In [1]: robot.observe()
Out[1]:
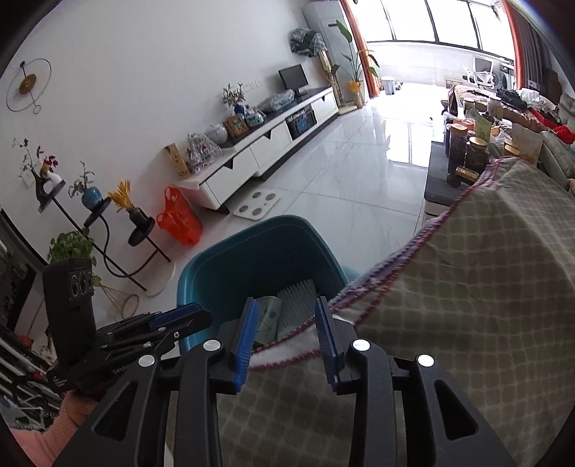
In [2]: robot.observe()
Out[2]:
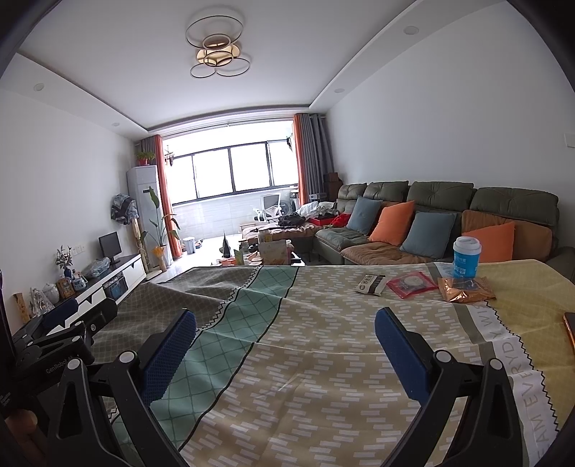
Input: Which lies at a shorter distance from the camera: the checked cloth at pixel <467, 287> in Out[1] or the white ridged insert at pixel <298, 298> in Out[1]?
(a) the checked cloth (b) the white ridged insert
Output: a
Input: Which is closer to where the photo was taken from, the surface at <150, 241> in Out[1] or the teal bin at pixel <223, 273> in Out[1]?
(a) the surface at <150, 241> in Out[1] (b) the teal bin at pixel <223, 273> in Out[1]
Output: b
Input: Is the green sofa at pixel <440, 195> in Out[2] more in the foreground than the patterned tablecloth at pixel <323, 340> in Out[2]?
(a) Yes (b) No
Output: b
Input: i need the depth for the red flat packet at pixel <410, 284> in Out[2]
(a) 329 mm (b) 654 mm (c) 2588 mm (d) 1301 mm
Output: a
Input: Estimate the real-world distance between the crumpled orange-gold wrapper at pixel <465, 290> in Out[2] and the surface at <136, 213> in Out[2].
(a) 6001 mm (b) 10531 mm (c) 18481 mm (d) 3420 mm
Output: d
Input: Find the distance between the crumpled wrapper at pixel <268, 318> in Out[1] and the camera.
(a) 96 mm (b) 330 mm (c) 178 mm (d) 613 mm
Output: b
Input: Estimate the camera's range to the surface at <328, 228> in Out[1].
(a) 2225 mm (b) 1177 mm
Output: b
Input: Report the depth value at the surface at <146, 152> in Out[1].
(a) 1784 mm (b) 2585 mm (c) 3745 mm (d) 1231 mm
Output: d
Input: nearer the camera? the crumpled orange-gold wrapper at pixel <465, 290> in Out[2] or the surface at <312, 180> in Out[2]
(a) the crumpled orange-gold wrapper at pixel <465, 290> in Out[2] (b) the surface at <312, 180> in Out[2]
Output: a
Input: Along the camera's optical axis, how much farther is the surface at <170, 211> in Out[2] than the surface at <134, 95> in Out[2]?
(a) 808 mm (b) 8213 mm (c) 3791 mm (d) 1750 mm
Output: d
